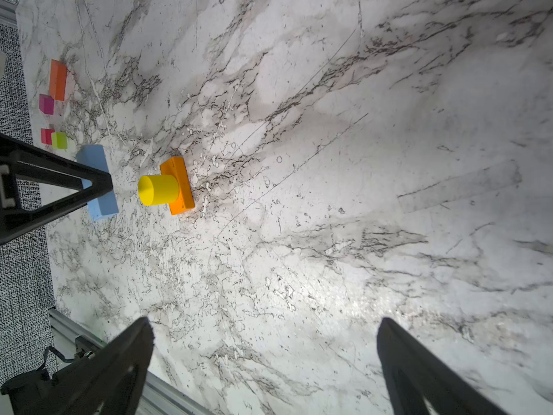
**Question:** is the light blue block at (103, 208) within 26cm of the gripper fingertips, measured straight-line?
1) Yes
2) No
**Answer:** 1) Yes

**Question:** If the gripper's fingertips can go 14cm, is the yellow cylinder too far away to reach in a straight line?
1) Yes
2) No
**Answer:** 1) Yes

